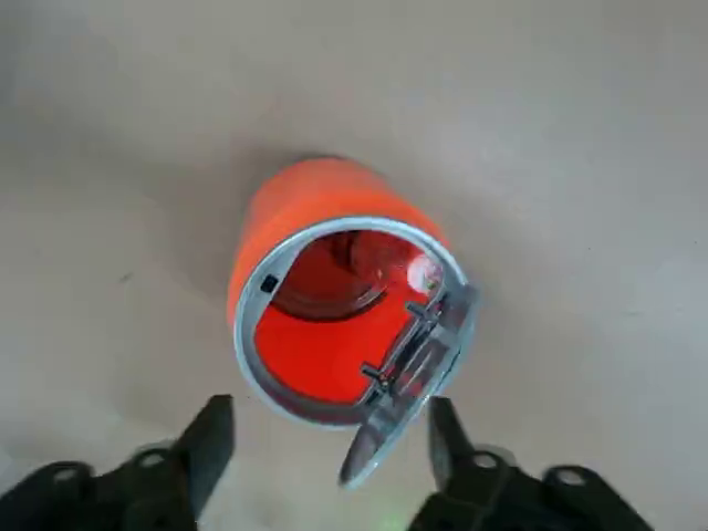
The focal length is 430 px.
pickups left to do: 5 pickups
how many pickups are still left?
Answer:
there are 5 pickups left.
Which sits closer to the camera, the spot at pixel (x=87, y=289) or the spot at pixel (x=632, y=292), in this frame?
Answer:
the spot at pixel (x=87, y=289)
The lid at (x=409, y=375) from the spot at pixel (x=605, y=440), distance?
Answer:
55.3 cm
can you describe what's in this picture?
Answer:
an orange cylindrical container with a grey rim and a hinged clear flap hanging open sits on a plain pale surface, with two black gripper fingers at the bottom of the view.
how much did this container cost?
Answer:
can't tell from a photo
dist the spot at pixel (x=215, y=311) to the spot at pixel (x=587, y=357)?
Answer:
50.1 cm
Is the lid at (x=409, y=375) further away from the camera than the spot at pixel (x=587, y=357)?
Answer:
no
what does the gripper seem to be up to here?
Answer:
it looks like it's reaching for or handling the open container.
